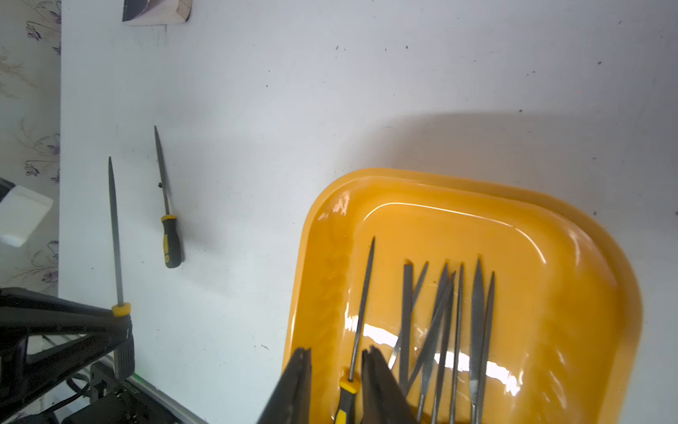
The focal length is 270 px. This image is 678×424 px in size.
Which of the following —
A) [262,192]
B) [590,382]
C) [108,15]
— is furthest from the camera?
[108,15]

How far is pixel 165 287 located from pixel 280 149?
0.24 metres

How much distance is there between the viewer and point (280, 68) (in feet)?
0.84

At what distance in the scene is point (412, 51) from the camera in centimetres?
20.7

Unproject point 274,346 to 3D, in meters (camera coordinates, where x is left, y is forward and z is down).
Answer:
(0.066, 0.268, 0.127)

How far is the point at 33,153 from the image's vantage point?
1.551 ft

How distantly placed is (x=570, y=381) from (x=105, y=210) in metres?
0.55

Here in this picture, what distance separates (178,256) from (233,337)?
11.4 cm

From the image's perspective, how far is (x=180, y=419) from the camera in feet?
1.09

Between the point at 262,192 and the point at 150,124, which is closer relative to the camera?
the point at 262,192

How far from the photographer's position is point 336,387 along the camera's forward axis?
0.23 metres

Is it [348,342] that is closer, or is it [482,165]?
[482,165]

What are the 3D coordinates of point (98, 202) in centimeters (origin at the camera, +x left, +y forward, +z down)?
(37.6, 40.1, -1.4)

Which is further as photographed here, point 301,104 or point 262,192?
point 262,192

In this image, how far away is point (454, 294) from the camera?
0.20 m

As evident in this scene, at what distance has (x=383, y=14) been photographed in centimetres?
21.6

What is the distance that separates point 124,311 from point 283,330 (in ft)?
0.45

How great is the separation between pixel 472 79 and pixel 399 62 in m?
0.06

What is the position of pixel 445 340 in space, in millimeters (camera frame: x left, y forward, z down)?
(-78, 198, 88)

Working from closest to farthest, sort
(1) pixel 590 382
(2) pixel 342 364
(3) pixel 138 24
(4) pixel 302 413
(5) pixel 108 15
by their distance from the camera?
(4) pixel 302 413 → (1) pixel 590 382 → (2) pixel 342 364 → (3) pixel 138 24 → (5) pixel 108 15

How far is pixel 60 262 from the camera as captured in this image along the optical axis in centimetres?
46.2

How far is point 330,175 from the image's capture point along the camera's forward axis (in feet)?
0.78

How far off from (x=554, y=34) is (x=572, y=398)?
0.655ft
